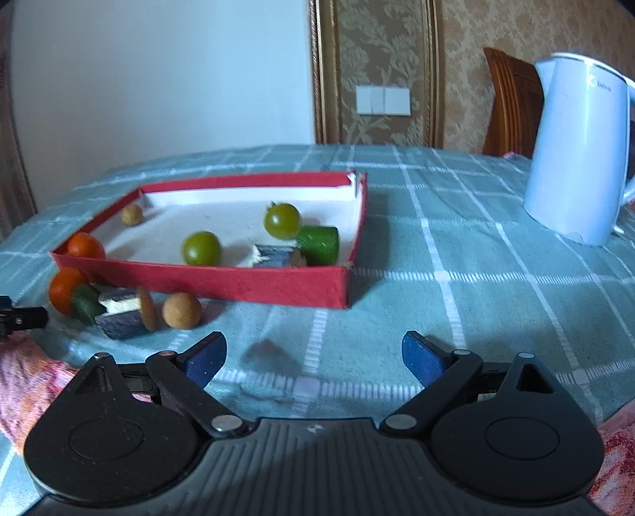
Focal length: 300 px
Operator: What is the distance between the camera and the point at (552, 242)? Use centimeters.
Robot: 25.7 cm
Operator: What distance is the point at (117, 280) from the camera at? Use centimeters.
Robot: 21.8 cm
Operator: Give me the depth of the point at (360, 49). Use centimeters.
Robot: 69.8 cm
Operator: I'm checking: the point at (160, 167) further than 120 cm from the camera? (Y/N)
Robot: N
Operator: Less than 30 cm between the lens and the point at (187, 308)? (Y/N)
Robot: Y
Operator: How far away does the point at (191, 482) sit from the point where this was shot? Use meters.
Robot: 0.037 m
